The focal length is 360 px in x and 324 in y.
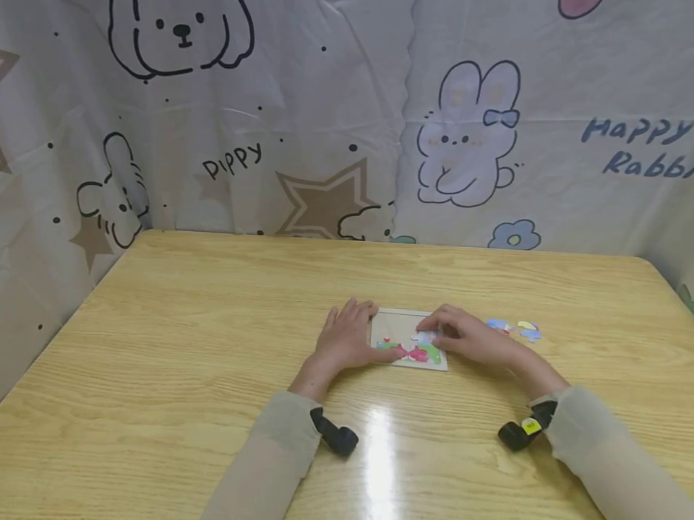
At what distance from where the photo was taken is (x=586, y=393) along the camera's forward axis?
0.395 m

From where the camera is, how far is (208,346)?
0.524 meters

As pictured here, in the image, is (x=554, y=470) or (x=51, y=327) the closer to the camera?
(x=554, y=470)

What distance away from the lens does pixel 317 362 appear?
0.439m

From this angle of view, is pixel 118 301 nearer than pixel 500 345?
No

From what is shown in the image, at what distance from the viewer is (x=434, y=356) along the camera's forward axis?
52.2cm

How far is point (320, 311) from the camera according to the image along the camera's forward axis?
577 mm

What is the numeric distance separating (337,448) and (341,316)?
0.205 meters

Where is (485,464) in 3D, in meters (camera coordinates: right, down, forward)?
(0.159, 0.262, 0.420)

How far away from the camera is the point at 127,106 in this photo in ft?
1.886

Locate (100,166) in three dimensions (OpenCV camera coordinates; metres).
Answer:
(-0.436, -0.185, 0.605)

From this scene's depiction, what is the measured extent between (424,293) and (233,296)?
1.084 ft

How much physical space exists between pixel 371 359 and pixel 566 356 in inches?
11.36

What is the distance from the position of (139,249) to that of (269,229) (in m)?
0.258

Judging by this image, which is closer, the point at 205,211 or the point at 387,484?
the point at 387,484

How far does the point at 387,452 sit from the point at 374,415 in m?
0.048

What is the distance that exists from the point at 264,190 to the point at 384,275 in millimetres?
281

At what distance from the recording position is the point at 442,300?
2.004 feet

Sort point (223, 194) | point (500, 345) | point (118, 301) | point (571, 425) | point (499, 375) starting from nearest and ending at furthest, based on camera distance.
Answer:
1. point (571, 425)
2. point (500, 345)
3. point (499, 375)
4. point (118, 301)
5. point (223, 194)

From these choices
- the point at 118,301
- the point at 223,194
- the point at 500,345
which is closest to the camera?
the point at 500,345

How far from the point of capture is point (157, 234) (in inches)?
28.35

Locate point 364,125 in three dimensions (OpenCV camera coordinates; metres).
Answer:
(0.027, -0.233, 0.557)

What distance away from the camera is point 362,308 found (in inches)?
21.68
